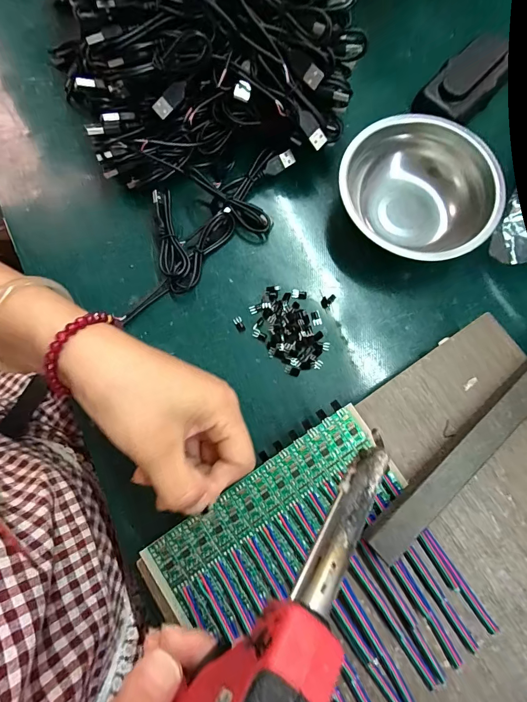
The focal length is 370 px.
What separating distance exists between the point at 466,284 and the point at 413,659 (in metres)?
0.27

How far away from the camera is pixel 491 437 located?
0.781 ft

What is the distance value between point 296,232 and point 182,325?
12.8 centimetres

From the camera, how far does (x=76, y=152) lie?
334mm

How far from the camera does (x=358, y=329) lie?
306mm

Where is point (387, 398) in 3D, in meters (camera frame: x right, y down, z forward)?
(0.087, 0.033, 0.260)

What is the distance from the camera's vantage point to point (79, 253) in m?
0.32

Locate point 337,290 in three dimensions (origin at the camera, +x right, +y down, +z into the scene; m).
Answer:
(0.063, -0.051, 0.313)

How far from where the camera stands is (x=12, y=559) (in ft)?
0.66

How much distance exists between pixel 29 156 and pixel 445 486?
429mm

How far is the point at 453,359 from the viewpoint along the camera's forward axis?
268mm

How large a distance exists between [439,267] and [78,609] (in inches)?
14.78

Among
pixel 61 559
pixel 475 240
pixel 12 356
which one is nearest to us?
pixel 12 356

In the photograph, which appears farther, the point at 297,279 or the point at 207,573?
the point at 297,279

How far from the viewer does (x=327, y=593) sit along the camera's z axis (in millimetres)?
148

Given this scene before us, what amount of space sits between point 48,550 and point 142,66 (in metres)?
0.33

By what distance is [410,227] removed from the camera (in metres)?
0.33

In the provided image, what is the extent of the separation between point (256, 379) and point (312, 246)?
5.02 inches

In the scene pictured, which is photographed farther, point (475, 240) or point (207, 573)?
point (475, 240)

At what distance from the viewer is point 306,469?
9.69 inches

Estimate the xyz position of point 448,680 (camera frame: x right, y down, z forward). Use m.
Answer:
(0.110, 0.196, 0.220)

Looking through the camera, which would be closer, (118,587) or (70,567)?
(70,567)

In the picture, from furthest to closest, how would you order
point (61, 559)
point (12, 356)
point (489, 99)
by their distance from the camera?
point (489, 99), point (61, 559), point (12, 356)
